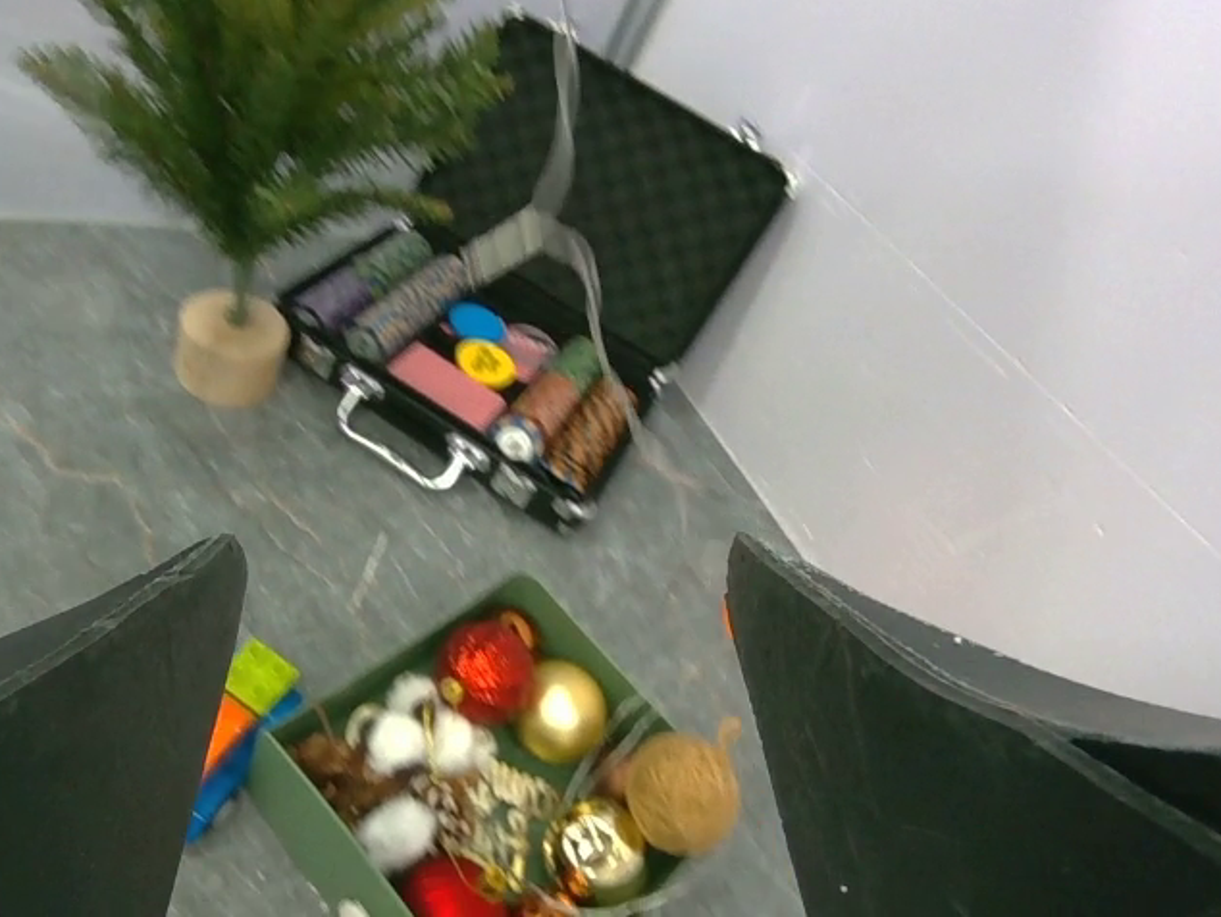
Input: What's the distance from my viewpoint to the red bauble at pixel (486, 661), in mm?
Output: around 449 mm
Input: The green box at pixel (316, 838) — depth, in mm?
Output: around 390 mm
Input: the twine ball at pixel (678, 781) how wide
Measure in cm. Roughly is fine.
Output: around 6 cm
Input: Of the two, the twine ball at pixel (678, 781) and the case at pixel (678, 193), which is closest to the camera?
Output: the twine ball
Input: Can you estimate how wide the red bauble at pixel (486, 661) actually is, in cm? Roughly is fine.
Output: around 5 cm
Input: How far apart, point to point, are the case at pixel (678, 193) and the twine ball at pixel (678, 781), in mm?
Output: around 503 mm
